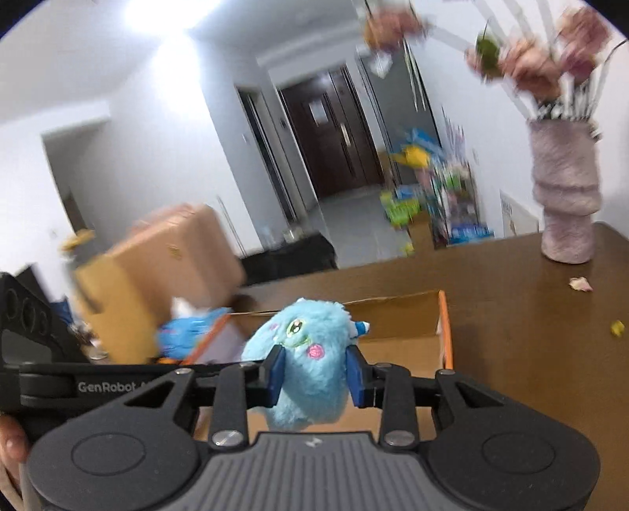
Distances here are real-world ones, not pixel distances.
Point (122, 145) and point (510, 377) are 377.3 centimeters apart.
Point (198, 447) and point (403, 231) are 270.1 centimeters apart.
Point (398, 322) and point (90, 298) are 51.3 centimeters apart.
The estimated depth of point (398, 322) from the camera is 35.5 centimeters.
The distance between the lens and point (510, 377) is 25.2 centimeters.
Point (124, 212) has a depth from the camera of 302.5 centimeters.
